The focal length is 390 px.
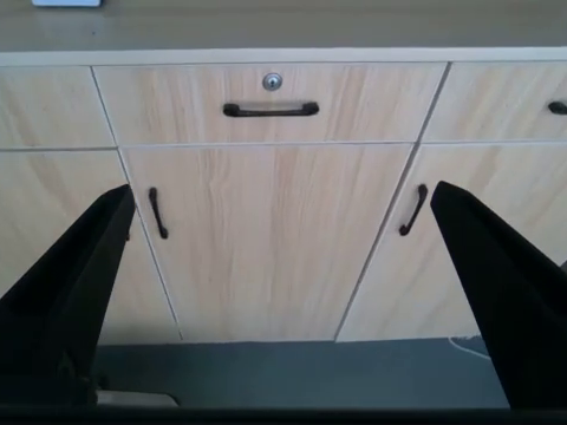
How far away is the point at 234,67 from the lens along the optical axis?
1.462 feet

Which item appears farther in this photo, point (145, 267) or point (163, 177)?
point (145, 267)

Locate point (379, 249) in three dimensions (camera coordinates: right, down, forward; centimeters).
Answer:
(19.6, 7.6, 80.9)

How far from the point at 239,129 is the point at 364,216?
1.013 ft

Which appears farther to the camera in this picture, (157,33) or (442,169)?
(442,169)

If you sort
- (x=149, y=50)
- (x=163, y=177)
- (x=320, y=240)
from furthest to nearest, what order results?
(x=320, y=240), (x=163, y=177), (x=149, y=50)

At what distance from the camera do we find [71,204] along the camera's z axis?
0.616 metres

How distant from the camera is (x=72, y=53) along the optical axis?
411 millimetres

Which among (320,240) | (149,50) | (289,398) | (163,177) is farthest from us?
(289,398)

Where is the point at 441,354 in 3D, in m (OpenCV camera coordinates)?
(0.478, 0.434, 1.209)

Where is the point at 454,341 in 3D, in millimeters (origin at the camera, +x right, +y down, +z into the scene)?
(526, 401, 1232)

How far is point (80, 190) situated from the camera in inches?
23.16

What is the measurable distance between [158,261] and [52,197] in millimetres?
244

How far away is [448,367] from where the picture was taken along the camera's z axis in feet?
3.908

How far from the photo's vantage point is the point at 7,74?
0.425 meters

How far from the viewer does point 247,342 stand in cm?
118.6

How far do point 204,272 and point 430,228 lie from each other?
46.4 centimetres

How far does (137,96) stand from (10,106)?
0.164 m

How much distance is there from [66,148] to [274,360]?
2.884ft

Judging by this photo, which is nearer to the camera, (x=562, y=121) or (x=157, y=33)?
(x=157, y=33)

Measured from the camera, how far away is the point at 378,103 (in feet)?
1.683

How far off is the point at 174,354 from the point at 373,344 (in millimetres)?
612

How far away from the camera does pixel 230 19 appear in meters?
0.464
